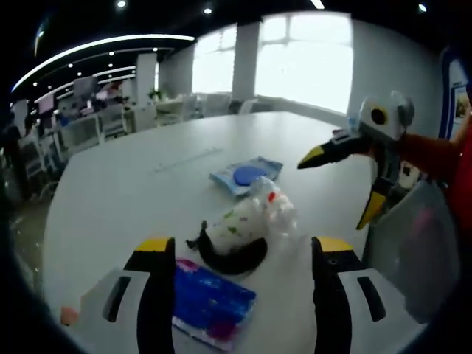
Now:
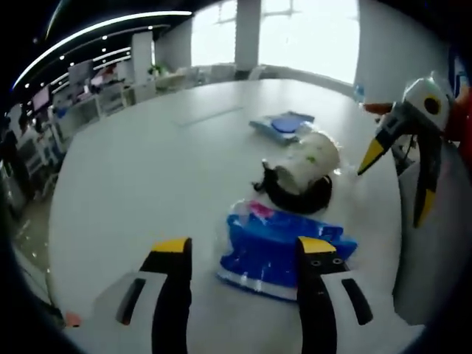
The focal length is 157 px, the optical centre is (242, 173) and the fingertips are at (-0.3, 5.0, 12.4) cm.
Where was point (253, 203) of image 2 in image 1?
[182, 259]
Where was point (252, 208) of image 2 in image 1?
[180, 263]
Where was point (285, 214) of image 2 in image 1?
[205, 273]
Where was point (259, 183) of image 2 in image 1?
[192, 241]
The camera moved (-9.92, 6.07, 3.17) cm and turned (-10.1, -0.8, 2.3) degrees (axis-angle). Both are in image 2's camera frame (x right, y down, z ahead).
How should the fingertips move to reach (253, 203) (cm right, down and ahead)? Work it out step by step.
Match in image 1: (182, 259)
Lens distortion: too large to triangulate
Depth: about 19.2 cm
Right of the camera = (x - centre x) * depth / focal length = (253 - 242) * 19.2 / 157 = 1.3 cm
Down from the camera = (y - centre y) * depth / focal length = (203 - 173) * 19.2 / 157 = 3.7 cm
Offset = (right, down, depth) - fingertips = (1.3, 3.7, 19.2) - (-0.3, 5.0, 12.4) = (1.6, -1.3, 6.8) cm
If I closed now, would that point be between the fingertips? no
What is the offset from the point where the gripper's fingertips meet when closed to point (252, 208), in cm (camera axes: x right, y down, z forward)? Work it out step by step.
Match in image 1: (180, 263)
Lens distortion: too large to triangulate
Depth: about 18.4 cm
Right of the camera = (x - centre x) * depth / focal length = (252 - 242) * 18.4 / 157 = 1.2 cm
Down from the camera = (y - centre y) * depth / focal length = (208 - 173) * 18.4 / 157 = 4.1 cm
Offset = (right, down, depth) - fingertips = (1.2, 4.1, 18.4) - (-0.3, 5.0, 12.4) = (1.5, -0.9, 6.0) cm
If I closed now, would that point be between the fingertips? no
